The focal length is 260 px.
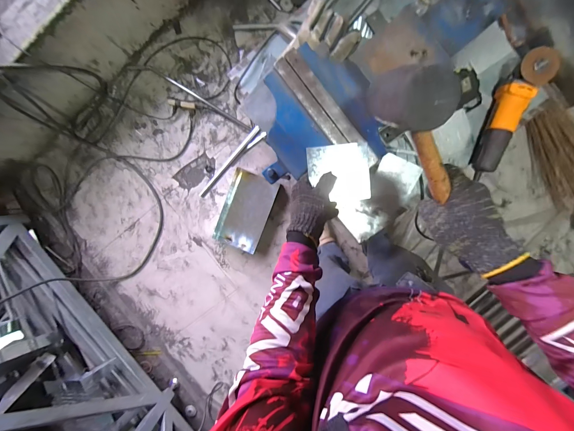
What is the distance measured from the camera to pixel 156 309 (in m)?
1.404

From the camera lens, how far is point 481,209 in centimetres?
32.0

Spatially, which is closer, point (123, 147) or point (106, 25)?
point (106, 25)

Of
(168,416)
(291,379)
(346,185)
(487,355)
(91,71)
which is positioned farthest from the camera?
(168,416)

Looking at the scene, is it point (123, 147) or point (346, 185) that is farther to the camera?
point (123, 147)

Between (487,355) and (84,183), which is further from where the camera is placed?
(84,183)

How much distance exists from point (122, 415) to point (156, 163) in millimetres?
1168

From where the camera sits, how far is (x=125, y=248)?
1.389 metres

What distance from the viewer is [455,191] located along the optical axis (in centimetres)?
33.1

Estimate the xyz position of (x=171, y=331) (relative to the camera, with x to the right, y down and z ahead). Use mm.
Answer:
(-618, 622, 1414)

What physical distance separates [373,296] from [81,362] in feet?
4.982

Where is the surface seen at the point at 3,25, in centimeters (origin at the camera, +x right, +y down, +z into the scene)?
(-99.5, -66.6, 92.4)

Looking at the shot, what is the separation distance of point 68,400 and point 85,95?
1.402 m

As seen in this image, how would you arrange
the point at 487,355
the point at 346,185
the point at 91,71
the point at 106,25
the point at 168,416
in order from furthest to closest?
the point at 168,416 > the point at 91,71 > the point at 106,25 > the point at 346,185 > the point at 487,355

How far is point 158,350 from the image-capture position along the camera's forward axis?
55.87 inches

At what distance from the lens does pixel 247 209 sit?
51.79 inches

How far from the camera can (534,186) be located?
46.14 inches

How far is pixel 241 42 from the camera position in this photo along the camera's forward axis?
1.209 metres

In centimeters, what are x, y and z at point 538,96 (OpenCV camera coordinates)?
(63.4, -30.0, 66.7)

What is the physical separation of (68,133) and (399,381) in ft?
5.352

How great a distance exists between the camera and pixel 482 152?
2.191 ft

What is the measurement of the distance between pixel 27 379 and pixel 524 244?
226.6 centimetres

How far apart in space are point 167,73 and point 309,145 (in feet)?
3.579
